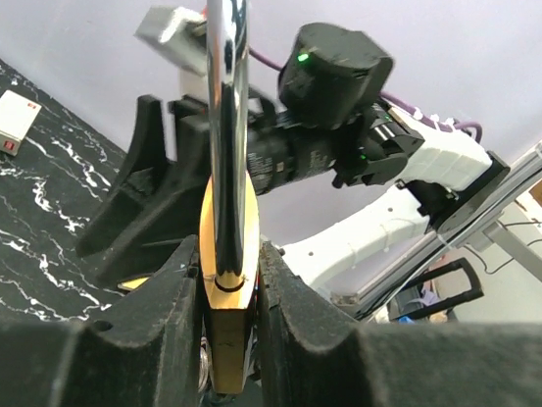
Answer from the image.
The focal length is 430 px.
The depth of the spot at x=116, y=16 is 710 mm.
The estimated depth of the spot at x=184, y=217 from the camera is 268 mm.
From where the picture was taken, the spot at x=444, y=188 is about 548 mm away.
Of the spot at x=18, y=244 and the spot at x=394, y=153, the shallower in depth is the spot at x=394, y=153.
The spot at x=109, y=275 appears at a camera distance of 258 mm.
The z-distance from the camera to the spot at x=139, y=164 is 290 mm.
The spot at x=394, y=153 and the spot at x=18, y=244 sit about 440 mm from each other.
